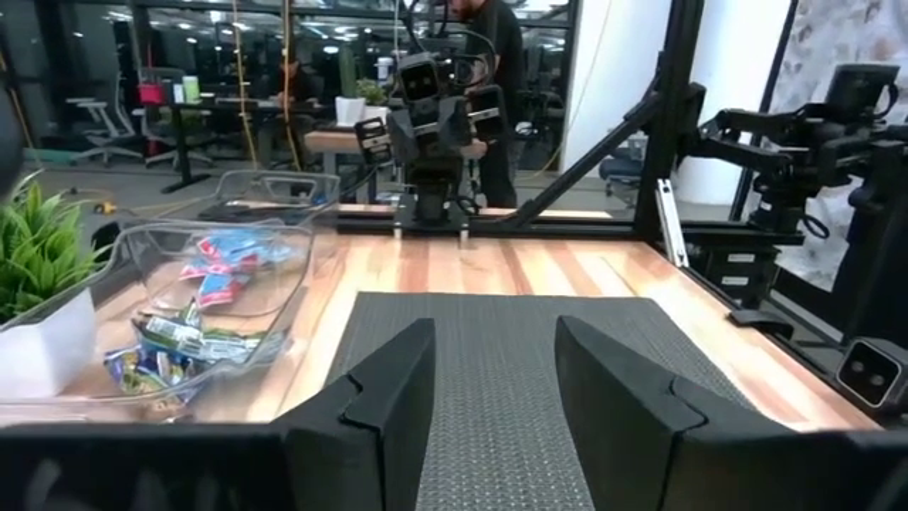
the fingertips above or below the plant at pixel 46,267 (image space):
below
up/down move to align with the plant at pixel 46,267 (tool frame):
63 millimetres down
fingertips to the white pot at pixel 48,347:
389 millimetres
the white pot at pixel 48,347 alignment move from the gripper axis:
314 millimetres to the left; 120 millimetres down
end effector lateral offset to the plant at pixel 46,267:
311 millimetres to the left
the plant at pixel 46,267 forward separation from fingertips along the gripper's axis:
212 millimetres
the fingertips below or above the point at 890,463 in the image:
above
